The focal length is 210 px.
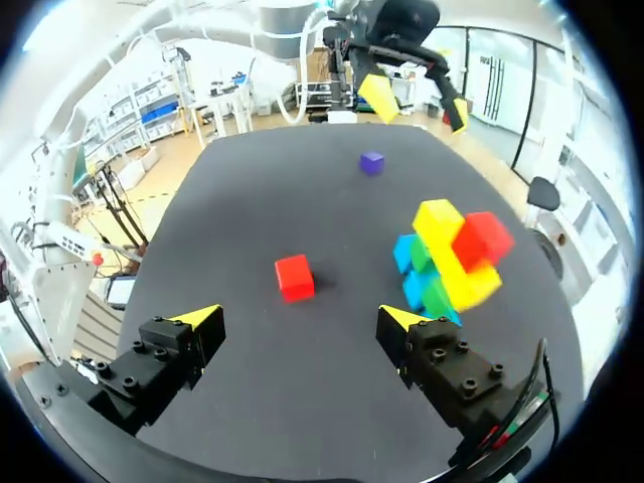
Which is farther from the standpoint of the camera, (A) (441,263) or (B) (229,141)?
(B) (229,141)

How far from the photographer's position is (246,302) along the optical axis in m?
0.20

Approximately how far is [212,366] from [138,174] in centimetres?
298.7

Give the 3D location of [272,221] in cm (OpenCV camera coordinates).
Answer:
(-4.8, -1.7, 28.0)

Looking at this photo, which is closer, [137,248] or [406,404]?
[406,404]

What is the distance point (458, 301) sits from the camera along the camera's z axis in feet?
0.39

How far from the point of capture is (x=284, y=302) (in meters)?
0.20

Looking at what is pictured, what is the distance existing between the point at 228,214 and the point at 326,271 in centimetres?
16.7

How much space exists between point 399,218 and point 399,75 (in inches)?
187.53

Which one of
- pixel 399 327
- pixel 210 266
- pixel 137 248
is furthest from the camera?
pixel 137 248

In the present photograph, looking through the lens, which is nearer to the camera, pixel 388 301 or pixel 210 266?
pixel 388 301

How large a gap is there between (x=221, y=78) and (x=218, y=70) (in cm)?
19.2

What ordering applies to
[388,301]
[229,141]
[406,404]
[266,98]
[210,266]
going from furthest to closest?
[266,98], [229,141], [210,266], [388,301], [406,404]

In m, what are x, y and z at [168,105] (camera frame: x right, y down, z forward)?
(-2.704, -2.503, 2.884)

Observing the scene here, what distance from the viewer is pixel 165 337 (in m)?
0.06

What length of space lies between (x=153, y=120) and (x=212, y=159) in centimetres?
430.7

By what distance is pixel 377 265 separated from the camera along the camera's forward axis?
0.740 feet

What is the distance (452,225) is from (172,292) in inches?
11.41

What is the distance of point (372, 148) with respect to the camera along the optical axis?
435mm

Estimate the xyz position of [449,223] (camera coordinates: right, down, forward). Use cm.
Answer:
(11.0, -0.8, 14.1)

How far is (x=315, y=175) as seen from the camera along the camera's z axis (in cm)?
35.7

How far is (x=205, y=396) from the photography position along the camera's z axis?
13.1cm

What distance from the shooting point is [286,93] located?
10.942ft
